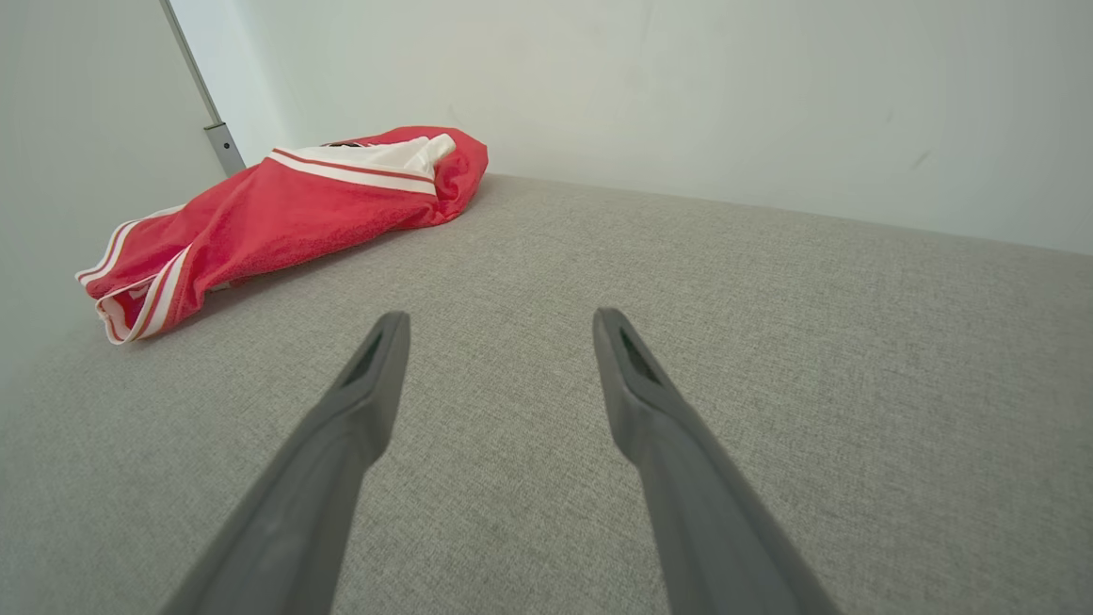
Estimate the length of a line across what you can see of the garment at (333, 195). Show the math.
Actual size ≈ 34.9 cm
Opposite edges: (86, 292), (476, 140)
Apparent size = sqrt((476 - 86)^2 + (292 - 140)^2) = 419 px
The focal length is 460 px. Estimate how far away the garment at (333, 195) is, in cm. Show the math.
Depth = focal length * actual size / apparent size = 460 * 34.9 / 419 = 38.3 cm
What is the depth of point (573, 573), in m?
0.149
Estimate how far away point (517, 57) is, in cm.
60.5
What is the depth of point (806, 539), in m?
0.142
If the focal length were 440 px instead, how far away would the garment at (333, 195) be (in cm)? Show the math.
Depth = focal length * actual size / apparent size = 440 * 34.9 / 419 = 36.6 cm
